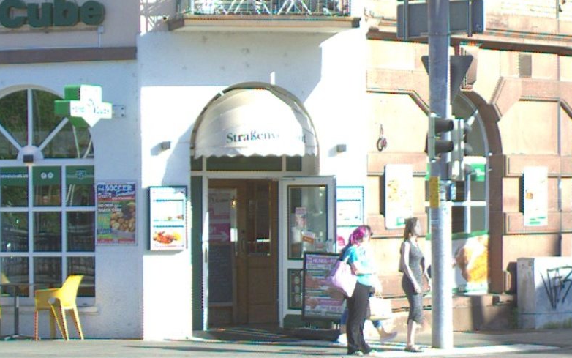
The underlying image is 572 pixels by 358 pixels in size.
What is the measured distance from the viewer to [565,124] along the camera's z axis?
125ft

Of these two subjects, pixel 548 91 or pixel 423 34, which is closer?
pixel 423 34

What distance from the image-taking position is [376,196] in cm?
3402

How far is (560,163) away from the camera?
37876 mm

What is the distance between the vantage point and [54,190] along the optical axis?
1351 inches

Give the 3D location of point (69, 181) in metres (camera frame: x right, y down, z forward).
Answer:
(-2.96, 0.03, 34.31)

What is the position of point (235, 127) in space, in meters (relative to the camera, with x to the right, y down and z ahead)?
(-0.66, -0.67, 33.25)

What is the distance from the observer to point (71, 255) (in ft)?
112

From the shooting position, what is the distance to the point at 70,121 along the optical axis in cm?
3899

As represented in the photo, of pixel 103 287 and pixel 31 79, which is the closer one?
pixel 31 79

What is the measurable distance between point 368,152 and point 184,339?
380 cm

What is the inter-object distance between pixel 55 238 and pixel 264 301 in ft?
11.3

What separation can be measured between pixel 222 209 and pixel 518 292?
536cm

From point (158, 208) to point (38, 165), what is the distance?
6.48ft

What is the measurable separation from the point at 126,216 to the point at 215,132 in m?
1.67

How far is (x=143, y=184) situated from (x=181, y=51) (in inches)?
73.3

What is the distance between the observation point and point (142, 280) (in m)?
33.7

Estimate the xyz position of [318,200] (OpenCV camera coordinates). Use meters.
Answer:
(0.45, 0.30, 34.50)

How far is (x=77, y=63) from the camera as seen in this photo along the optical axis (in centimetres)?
3410

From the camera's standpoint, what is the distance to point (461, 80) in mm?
32610
